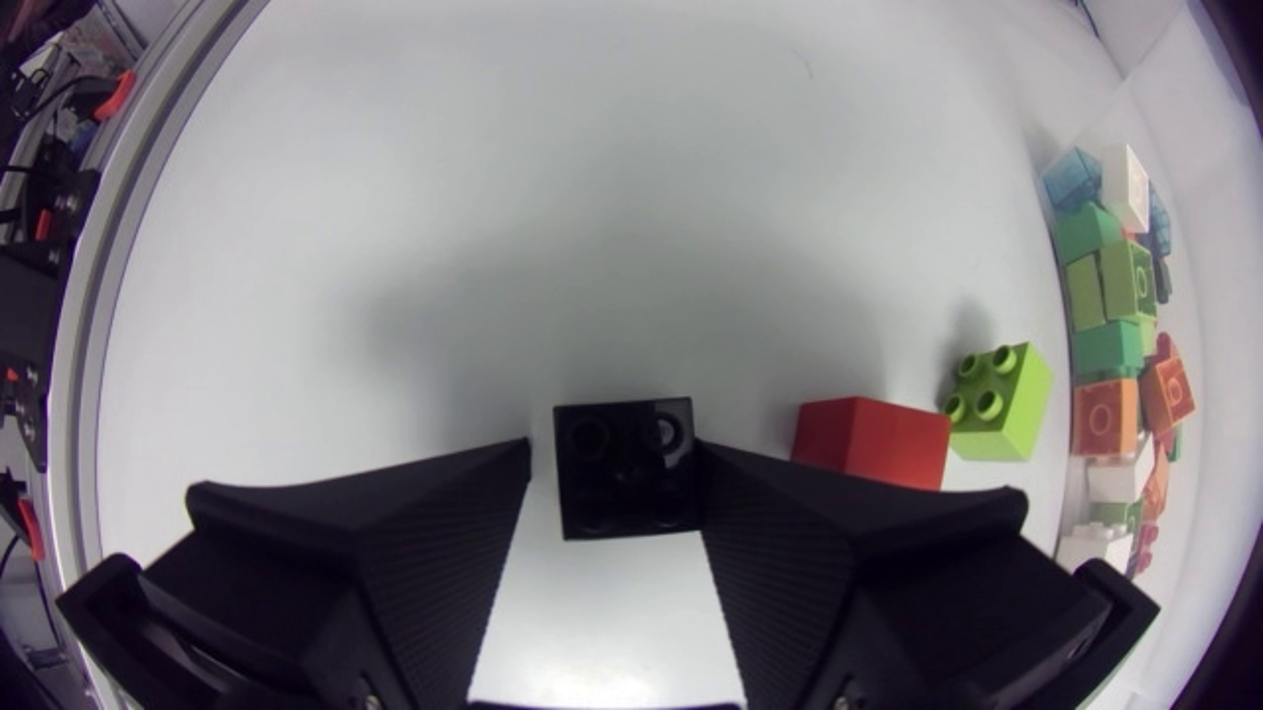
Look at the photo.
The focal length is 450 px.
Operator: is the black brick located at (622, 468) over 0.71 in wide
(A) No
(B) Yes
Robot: B
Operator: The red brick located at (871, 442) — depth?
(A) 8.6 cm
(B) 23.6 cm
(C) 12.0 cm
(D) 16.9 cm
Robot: A
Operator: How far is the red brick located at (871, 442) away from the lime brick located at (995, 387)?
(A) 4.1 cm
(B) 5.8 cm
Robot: B
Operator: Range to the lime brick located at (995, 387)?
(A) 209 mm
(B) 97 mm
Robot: B
